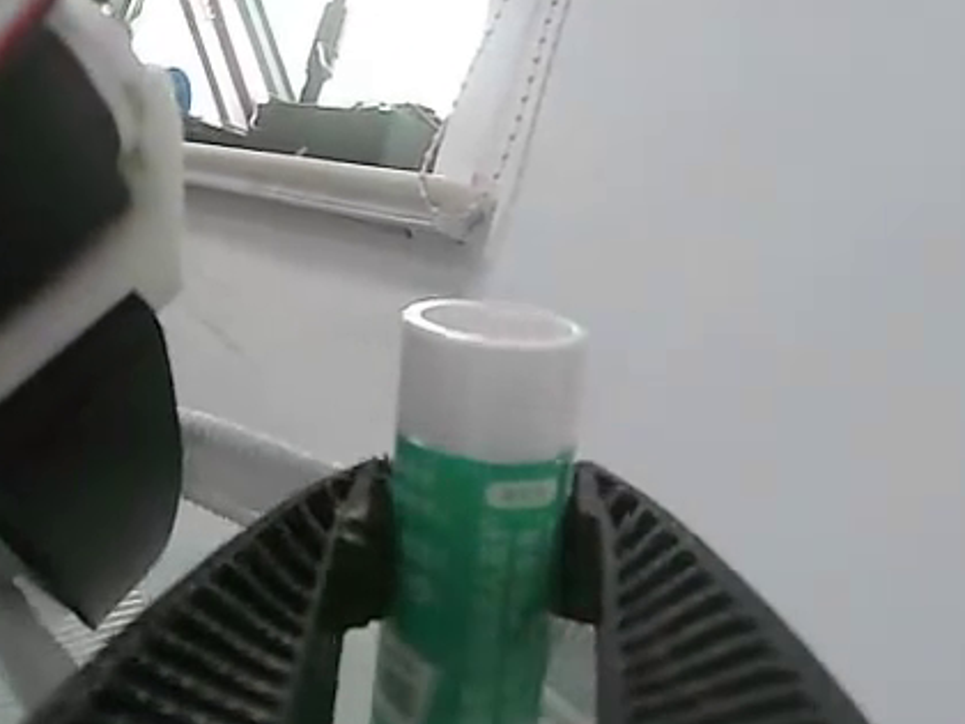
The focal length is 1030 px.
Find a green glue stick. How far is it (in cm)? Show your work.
Pixel: (490, 368)
Edge pixels: (401, 562), (555, 574)
Size in the image = √((555 − 401)² + (574 − 562)²) = 154 px
True size ≈ 1.7 cm
Depth = focal length × true size / size in the image = 1030 × 1.7 / 154 = 11.4 cm
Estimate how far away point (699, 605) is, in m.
0.098
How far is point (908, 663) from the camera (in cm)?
43.5
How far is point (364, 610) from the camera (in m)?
0.112
